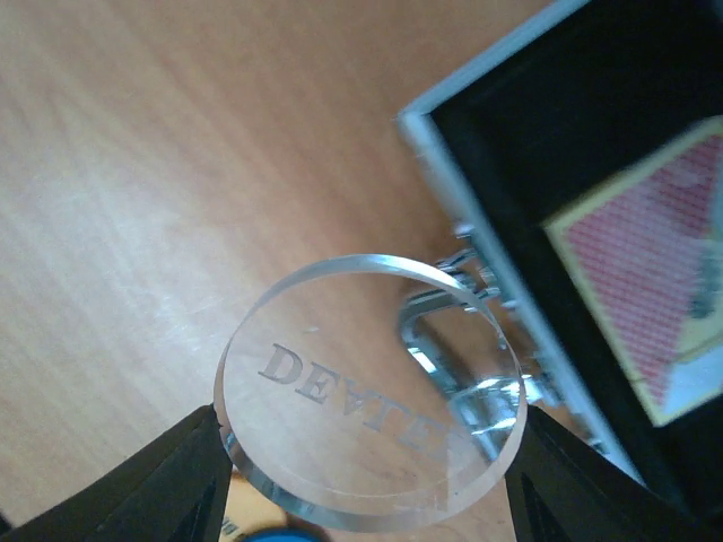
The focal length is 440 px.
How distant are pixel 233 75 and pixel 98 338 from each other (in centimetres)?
11.0

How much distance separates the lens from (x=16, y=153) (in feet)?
0.494

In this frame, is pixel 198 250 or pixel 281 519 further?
pixel 281 519

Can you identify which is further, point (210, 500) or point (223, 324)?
point (223, 324)

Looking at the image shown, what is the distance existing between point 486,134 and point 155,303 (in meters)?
0.135

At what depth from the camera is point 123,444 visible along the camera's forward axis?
17.8 cm

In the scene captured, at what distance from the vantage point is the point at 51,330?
0.543 ft

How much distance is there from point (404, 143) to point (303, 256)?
0.055 m

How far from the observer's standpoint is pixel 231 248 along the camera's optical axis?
0.163 meters

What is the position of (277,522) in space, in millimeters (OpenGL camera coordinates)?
(-36, -108, -187)

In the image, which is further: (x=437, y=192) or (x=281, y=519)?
(x=281, y=519)

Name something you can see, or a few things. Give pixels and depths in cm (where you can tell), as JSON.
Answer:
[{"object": "red card deck", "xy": [667, 260], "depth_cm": 14.9}, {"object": "clear disc", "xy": [373, 407]}]

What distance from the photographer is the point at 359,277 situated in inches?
3.39

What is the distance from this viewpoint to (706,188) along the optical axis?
0.471ft

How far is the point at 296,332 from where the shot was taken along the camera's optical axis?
0.086 m

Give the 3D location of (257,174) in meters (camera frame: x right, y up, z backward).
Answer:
(-0.038, 0.034, -0.158)

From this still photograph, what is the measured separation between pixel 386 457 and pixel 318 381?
1.9cm

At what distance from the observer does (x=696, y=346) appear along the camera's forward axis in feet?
0.513
